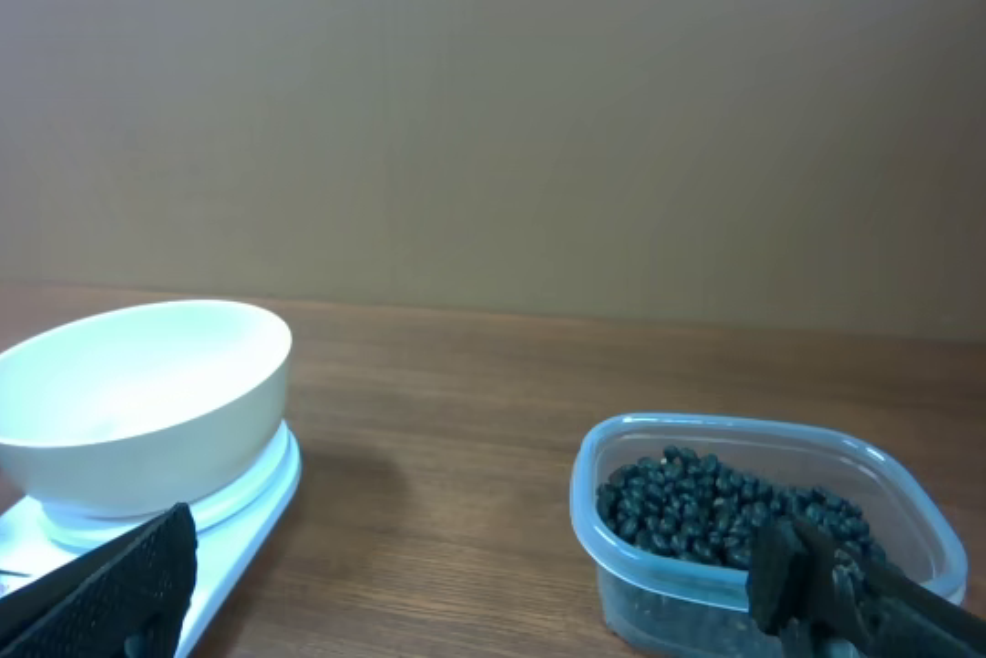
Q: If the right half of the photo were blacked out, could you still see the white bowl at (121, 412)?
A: yes
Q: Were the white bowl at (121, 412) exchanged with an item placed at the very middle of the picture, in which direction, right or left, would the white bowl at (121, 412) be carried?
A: right
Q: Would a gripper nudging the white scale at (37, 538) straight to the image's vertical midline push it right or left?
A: right
